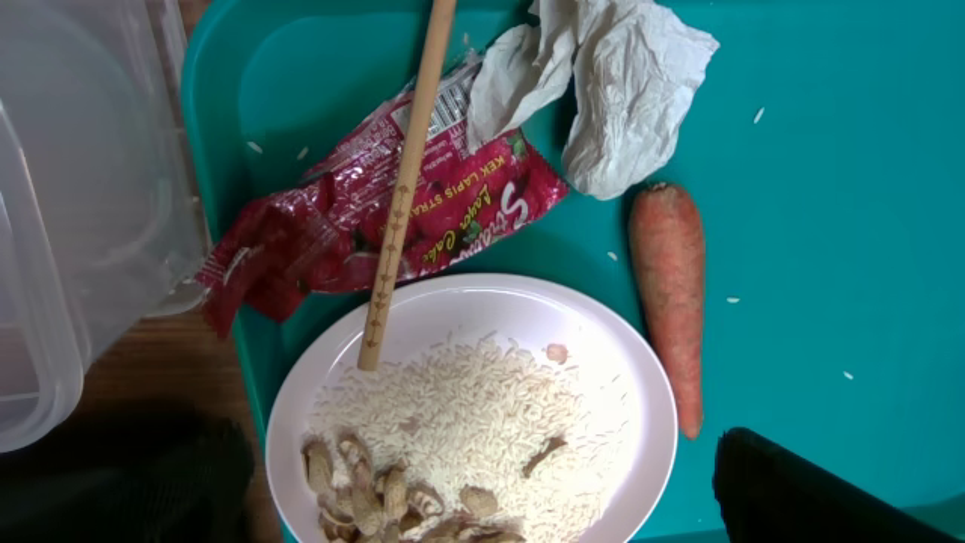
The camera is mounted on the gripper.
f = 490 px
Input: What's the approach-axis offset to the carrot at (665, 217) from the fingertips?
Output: About 4 inches
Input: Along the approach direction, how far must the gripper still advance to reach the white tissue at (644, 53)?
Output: About 3 inches
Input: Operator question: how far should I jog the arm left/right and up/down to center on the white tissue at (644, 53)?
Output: Right by 2 inches / up by 3 inches
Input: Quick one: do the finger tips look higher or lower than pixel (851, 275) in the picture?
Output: Lower
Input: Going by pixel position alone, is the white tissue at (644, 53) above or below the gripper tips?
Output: Above
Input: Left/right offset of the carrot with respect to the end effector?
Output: Right by 3 inches
